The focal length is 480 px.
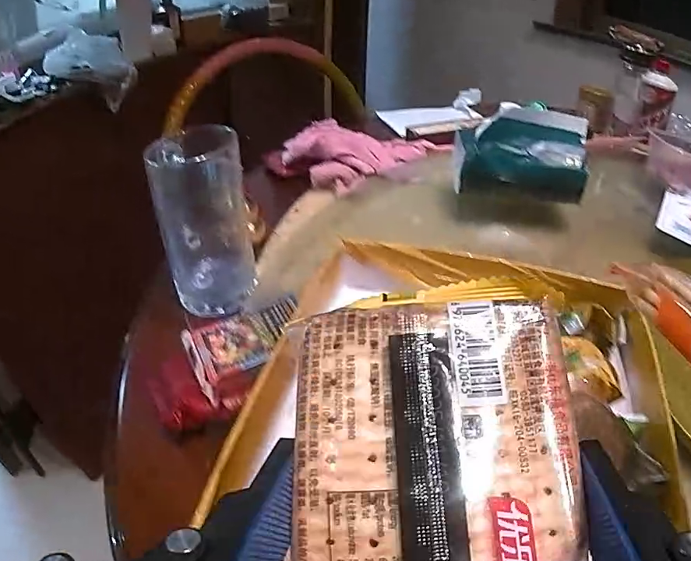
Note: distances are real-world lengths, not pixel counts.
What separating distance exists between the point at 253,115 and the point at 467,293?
4.566ft

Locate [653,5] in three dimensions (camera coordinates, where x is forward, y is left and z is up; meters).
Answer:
(1.193, -0.978, 0.987)

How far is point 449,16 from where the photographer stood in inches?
62.58

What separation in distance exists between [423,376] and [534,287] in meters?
0.25

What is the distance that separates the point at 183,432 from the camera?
1.016 feet

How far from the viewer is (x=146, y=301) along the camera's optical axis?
0.43 meters

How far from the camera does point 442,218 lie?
0.52 m

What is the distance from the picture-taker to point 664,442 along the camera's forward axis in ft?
0.68

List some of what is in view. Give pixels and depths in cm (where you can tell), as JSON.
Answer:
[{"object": "gold tray", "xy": [255, 460]}, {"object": "yellow-edged cracker pack", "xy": [435, 468], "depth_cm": 9.5}]

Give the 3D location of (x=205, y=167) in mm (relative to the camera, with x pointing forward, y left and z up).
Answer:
(341, 106, 84)

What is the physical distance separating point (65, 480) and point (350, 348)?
1292 millimetres

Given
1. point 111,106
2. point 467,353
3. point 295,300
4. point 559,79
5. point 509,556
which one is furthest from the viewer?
point 559,79

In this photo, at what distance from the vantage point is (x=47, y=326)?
3.175 ft

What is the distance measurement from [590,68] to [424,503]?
170.6 cm

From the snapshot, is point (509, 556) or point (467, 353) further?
point (467, 353)

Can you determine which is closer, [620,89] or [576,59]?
[620,89]

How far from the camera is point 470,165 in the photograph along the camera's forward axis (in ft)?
1.54

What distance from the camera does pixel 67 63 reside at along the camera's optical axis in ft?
2.92
